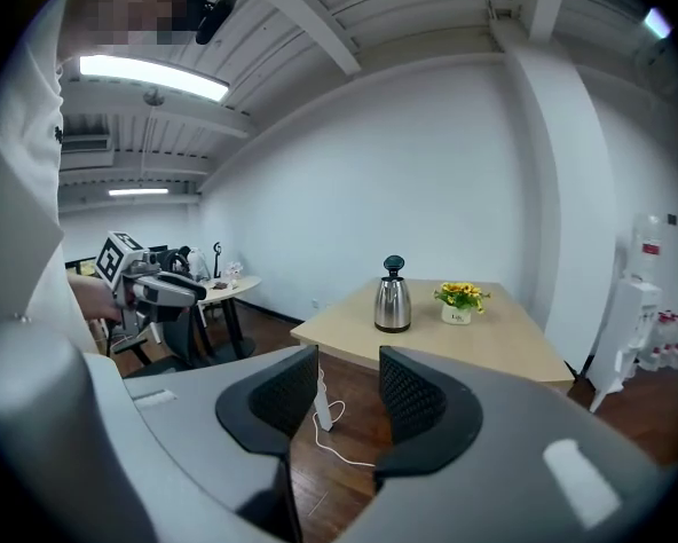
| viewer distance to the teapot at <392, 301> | 0.63 meters |
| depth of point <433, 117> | 0.95 meters |
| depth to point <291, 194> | 1.90 meters |
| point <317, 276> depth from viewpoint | 1.92 meters |
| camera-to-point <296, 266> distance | 2.09 meters |
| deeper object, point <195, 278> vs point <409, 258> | Point <195, 278> |
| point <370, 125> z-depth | 1.23 meters |
